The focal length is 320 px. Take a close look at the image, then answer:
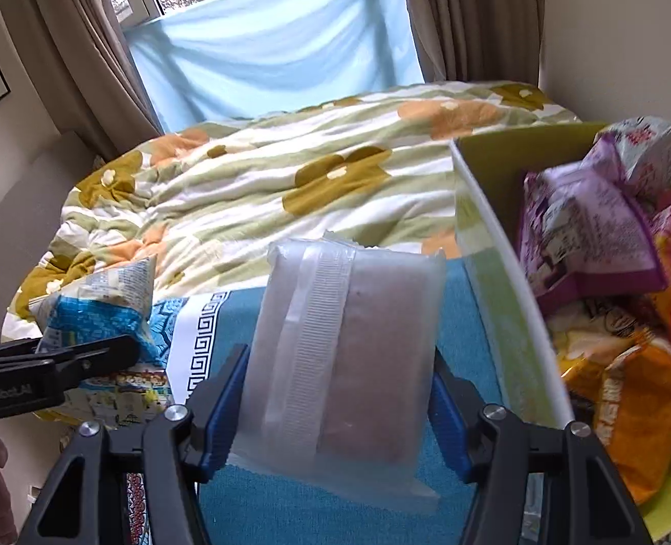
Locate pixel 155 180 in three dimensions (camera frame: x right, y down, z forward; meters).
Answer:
(-0.623, -0.318, 0.935)

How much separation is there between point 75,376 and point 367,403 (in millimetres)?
145

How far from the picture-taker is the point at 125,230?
2.751 feet

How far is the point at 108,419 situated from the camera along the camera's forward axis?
5.15 inches

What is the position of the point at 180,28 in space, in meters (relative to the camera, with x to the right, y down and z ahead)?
(-0.664, -1.049, 0.922)

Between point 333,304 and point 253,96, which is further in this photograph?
point 253,96

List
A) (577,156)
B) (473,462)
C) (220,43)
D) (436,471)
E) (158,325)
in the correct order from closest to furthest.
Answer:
1. (473,462)
2. (436,471)
3. (577,156)
4. (158,325)
5. (220,43)

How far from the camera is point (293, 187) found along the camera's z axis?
75.8 cm

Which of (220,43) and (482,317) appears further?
(220,43)

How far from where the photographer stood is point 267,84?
118.7 cm

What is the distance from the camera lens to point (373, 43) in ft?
3.520

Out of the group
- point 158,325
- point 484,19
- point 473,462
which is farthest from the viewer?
point 484,19

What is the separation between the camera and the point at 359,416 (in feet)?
0.303

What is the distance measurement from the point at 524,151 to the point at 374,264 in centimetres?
22.1

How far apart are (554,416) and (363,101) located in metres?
1.085

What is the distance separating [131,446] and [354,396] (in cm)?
6.9

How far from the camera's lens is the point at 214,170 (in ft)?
2.796

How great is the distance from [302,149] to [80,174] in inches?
42.38

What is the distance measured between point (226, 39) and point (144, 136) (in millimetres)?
561

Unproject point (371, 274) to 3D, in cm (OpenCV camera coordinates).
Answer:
(1.2, 0.1, 10.6)

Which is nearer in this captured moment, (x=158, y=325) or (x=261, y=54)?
(x=158, y=325)

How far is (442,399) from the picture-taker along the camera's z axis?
0.281ft

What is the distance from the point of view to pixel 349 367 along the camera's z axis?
97 mm
